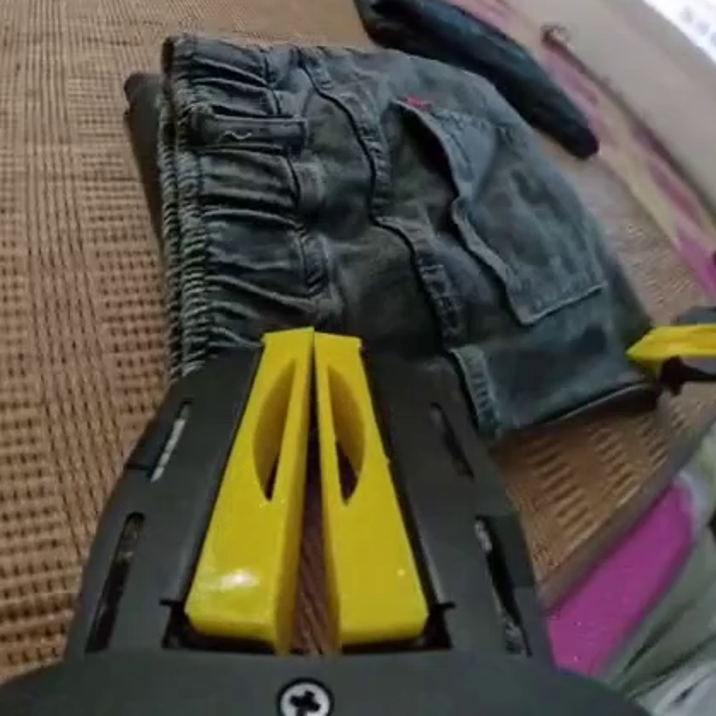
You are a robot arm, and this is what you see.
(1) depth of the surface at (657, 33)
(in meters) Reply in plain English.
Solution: The camera is 1.30 meters from the surface at (657, 33).
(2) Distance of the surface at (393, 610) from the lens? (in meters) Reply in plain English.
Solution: Roughly 0.07 meters.
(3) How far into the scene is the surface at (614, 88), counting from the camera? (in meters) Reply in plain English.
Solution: I'd estimate 1.47 meters.
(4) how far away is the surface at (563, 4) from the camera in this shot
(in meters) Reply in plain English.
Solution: Maybe 1.51 meters.
